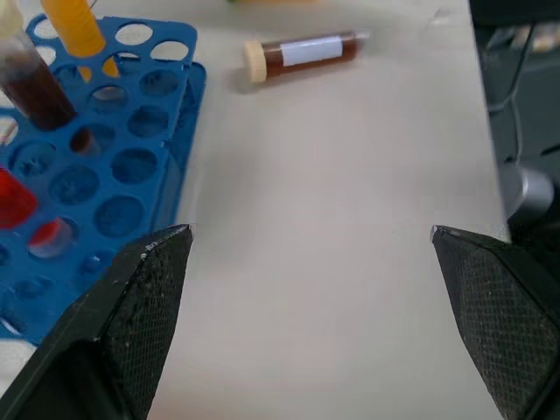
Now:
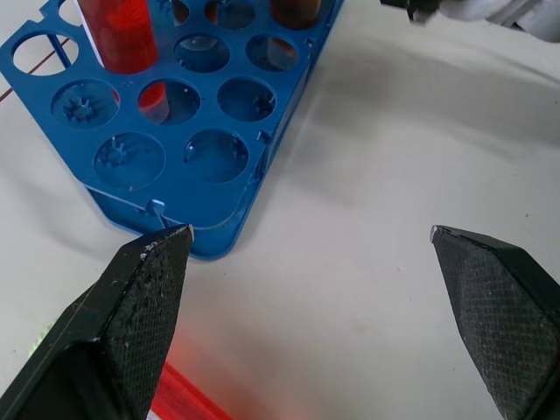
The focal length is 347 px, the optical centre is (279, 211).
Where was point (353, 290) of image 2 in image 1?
[264, 339]
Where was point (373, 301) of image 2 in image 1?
[283, 344]
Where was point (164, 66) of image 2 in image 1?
[47, 206]
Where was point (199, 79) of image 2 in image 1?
[78, 208]
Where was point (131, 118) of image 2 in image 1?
[25, 263]
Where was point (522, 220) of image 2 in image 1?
[403, 226]
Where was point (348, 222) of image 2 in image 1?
[249, 279]
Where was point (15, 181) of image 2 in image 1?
out of view
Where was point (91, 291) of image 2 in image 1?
on the gripper
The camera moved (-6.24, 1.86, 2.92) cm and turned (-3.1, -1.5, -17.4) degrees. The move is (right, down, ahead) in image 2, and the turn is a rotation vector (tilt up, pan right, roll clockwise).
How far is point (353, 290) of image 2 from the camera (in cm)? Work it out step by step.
Same point in image 1: (264, 339)
Lens distortion: small
Corrected for the turn = (264, 339) rotated by (3.1, 1.5, 17.4) degrees = (239, 309)
Disparity in x = 239 - 353 = -114 px
Pixels from centre = 239 - 279 = -40 px
Depth = (focal length * move right - pixels from centre * move ahead) / disparity = (347 * (-6.24) - (-40) * 2.92) / (-114) = (-2165.28 - (-116.8)) / (-114) = -2048.48 / (-114) = 18.0 cm
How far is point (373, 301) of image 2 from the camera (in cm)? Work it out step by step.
Same point in image 1: (283, 344)
Lens distortion: small
Corrected for the turn = (283, 344) rotated by (3.1, 1.5, 17.4) degrees = (255, 320)
Disparity in x = 255 - 373 = -118 px
Pixels from centre = 255 - 279 = -24 px
Depth = (focal length * move right - pixels from centre * move ahead) / disparity = (347 * (-6.24) - (-24) * 2.92) / (-118) = (-2165.28 - (-70.08)) / (-118) = -2095.2 / (-118) = 17.8 cm
